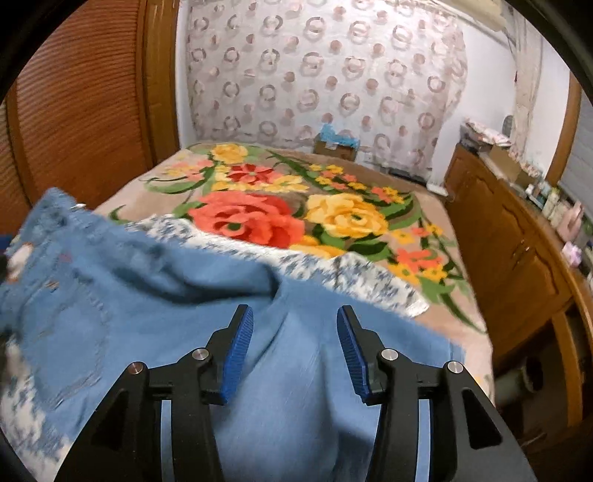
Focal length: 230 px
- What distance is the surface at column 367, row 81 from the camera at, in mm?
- 1282mm.
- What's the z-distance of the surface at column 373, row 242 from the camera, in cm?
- 71.6cm.
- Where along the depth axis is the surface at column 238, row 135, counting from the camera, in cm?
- 173.4cm.
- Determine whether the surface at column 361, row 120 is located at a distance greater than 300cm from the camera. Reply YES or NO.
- NO.
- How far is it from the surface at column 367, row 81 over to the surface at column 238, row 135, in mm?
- 1123mm.
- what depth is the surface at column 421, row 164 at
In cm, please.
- 158.8cm.
